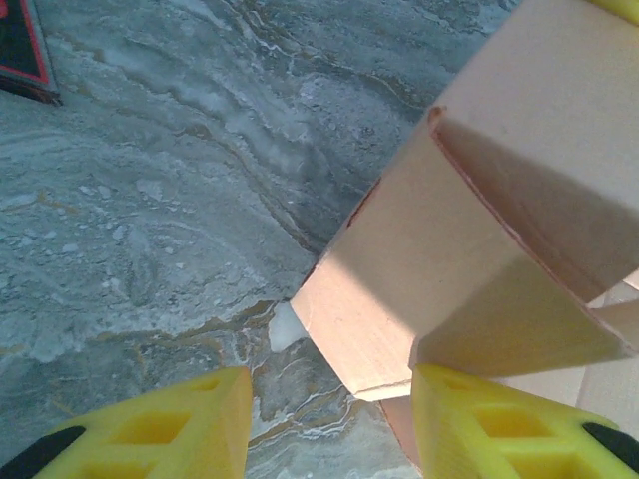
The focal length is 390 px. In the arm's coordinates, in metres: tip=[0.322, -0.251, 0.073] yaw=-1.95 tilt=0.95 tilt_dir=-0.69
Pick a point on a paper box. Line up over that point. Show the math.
Paper box: at (471, 264)
Spot straight below the gripper: (268, 399)
Error right in the picture ≈ 0.009 m
Error up in the picture ≈ 0.016 m
Picture right, in the arm's axes = (cos(yaw), sin(yaw)) = (cos(-1.95), sin(-1.95)) = (-0.370, -0.929)
Picture up, in the arm's axes = (-sin(yaw), cos(yaw)) = (0.929, -0.370)
Move = error right × picture right + error up × picture up = 0.009 × (-0.370, -0.929) + 0.016 × (0.929, -0.370) = (0.012, -0.014) m
New position = tip + move = (0.322, -0.251) + (0.012, -0.014) = (0.334, -0.265) m
Length of the move = √(0.012² + (-0.014)²) = 0.018 m
Lined up to begin with (within 0.02 m)? 0.018 < 0.02, so yes
